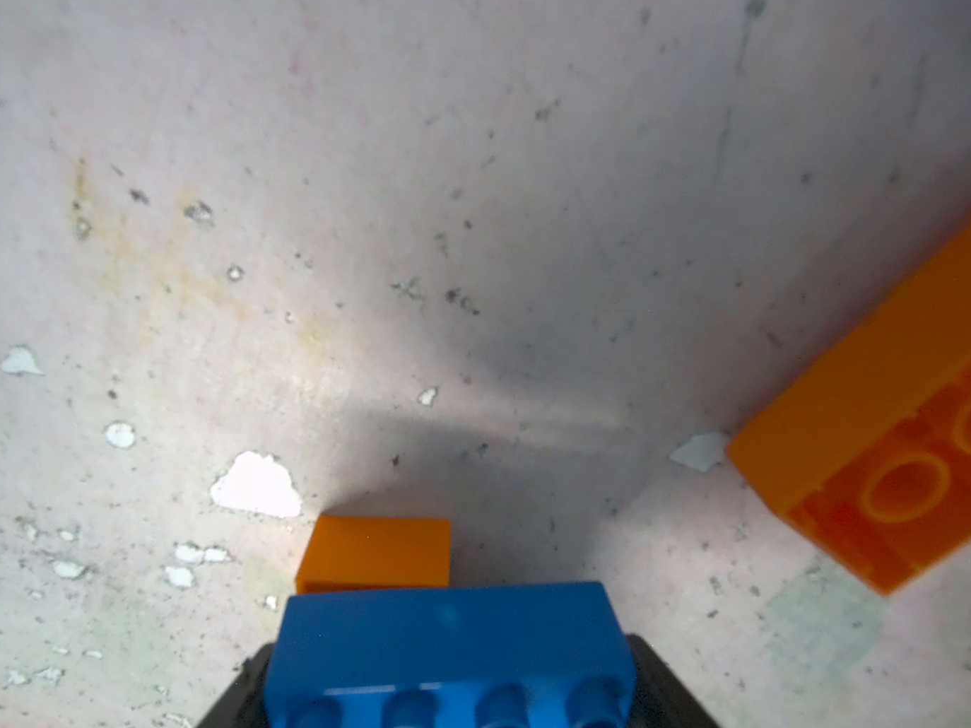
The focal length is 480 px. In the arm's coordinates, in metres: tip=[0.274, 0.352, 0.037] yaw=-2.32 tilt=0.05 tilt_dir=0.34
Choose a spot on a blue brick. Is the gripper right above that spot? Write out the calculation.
Blue brick: at (445, 637)
Going straight down, the gripper lands at: (443, 658)
Gap right in the picture: about 0.000 m
Gap up in the picture: about 0.013 m
Picture right, in the arm's axes = (cos(yaw), sin(yaw)) = (cos(-2.32), sin(-2.32)) = (-0.681, -0.732)
Picture up, in the arm's axes = (-sin(yaw), cos(yaw)) = (0.732, -0.681)
Move = gap right * picture right + gap up * picture up = 0.000 * (-0.681, -0.732) + 0.013 * (0.732, -0.681) = (0.010, -0.009) m
Target = tip + move = (0.274, 0.352) + (0.010, -0.009) = (0.284, 0.343) m
Length of the move = sqrt(0.010^2 + (-0.009)^2) = 0.013 m
Lined up (within 0.02 m)? 0.013 < 0.02, so yes
